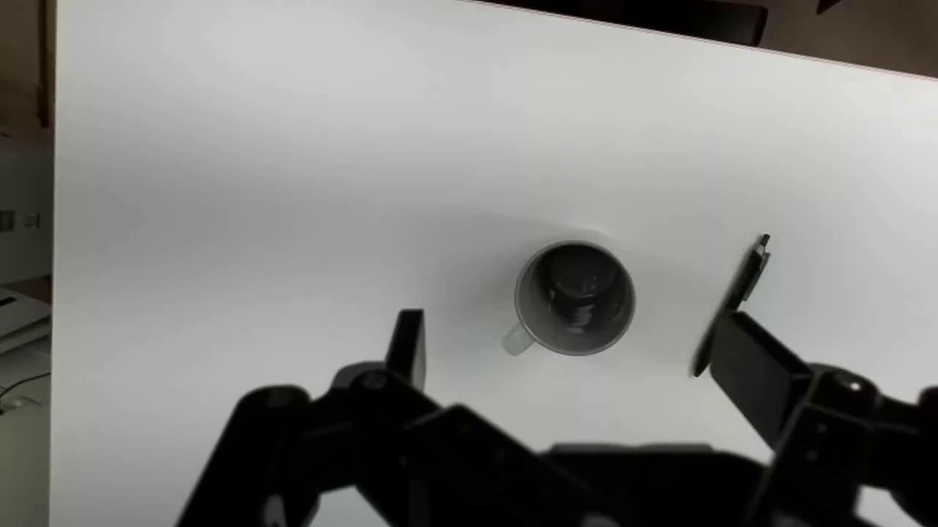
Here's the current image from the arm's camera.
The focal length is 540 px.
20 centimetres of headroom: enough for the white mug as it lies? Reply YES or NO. YES
